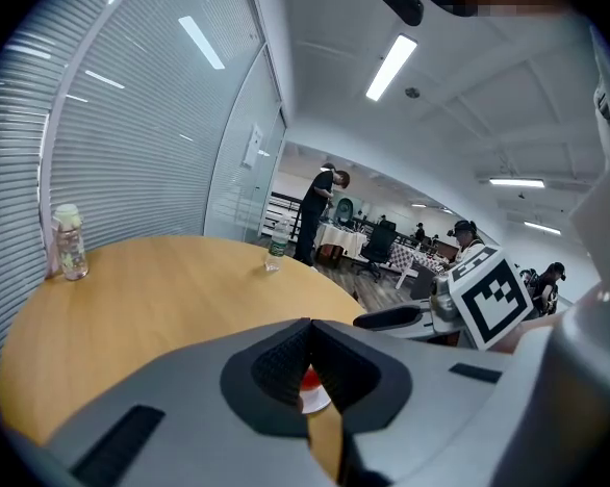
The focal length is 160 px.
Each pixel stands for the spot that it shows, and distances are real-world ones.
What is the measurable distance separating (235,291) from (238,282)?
0.050 m

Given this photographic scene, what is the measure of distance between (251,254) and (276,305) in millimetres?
337

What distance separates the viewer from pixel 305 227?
2322mm

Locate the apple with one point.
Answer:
(308, 377)

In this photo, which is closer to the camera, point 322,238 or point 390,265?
point 322,238

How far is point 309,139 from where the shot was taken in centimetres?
278.2

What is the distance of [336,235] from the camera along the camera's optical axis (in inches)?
92.03

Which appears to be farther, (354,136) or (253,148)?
(354,136)

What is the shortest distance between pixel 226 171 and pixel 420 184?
12.406 ft

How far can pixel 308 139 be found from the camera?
2782 millimetres

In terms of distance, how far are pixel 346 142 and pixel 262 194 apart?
194.6 centimetres

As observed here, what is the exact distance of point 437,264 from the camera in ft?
7.999

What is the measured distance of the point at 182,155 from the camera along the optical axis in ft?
2.338

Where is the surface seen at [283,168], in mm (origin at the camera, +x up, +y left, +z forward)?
(1808, 517, 3547)

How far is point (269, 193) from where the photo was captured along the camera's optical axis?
9.875ft

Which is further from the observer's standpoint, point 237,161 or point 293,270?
point 237,161

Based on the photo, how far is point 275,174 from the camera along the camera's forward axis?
2946mm

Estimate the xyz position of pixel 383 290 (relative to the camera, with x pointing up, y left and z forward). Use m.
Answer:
(-0.802, -1.326, 2.417)
